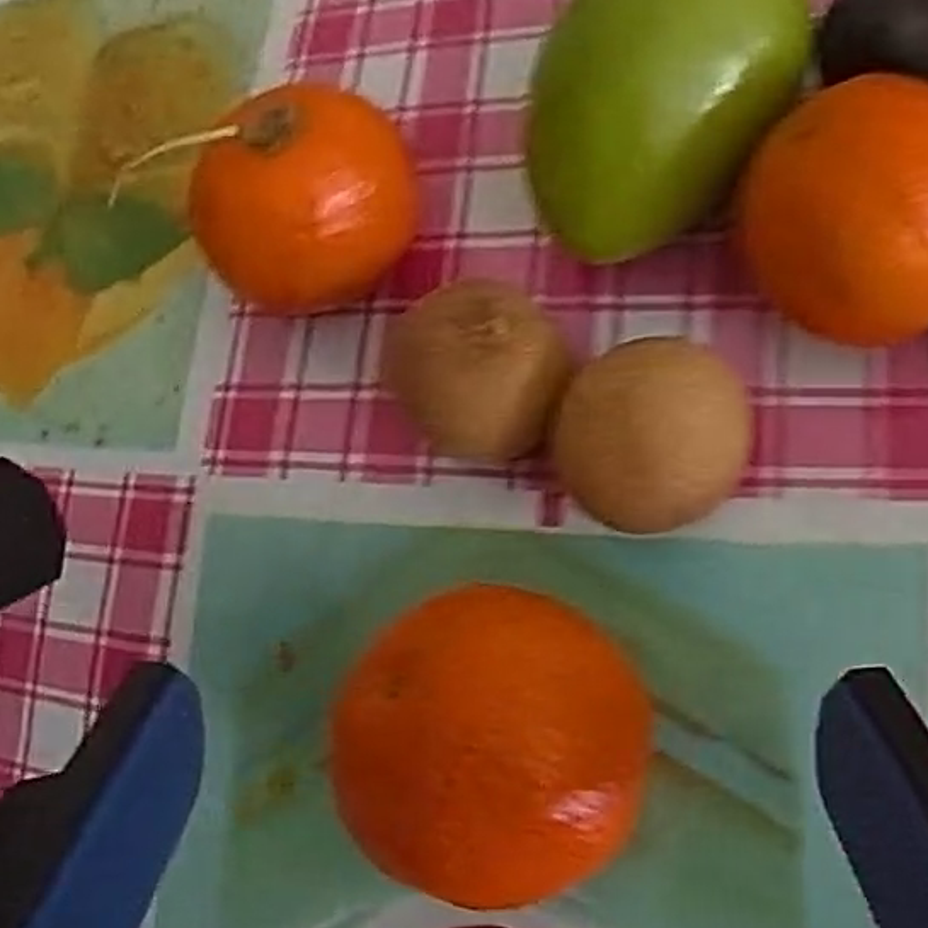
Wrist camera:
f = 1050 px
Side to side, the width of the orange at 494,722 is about 3.8 centimetres.
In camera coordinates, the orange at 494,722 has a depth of 11.5 centimetres.
